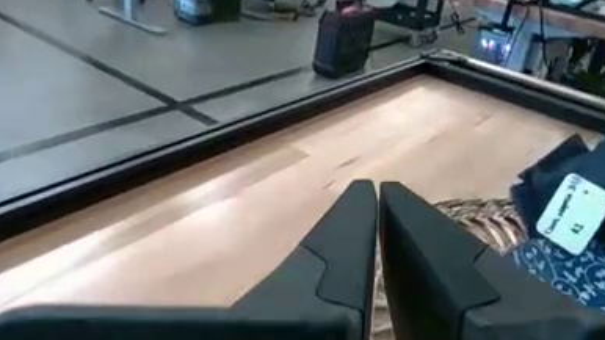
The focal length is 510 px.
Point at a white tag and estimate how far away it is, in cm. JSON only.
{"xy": [580, 206], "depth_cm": 37.6}
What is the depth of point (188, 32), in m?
3.716
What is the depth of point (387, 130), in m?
0.591
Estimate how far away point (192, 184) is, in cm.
43.2
